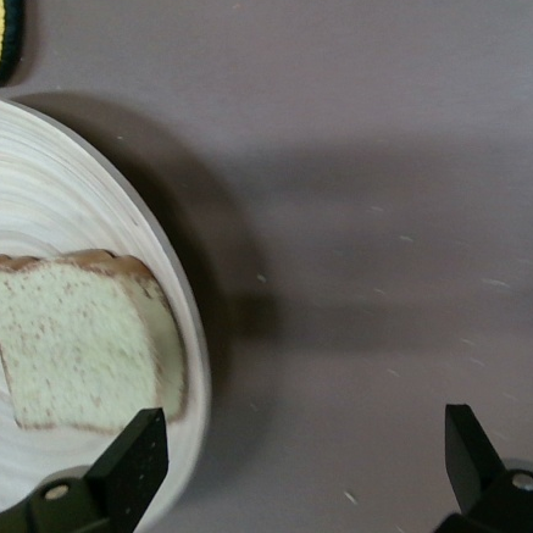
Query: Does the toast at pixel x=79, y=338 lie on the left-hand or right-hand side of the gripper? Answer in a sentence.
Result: To center on the toast at pixel x=79, y=338, the arm must translate left.
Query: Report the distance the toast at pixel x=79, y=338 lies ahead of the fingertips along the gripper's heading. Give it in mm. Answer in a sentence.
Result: Projected onto the approach axis, the distance from the fingertips to the toast at pixel x=79, y=338 comes to 113 millimetres.
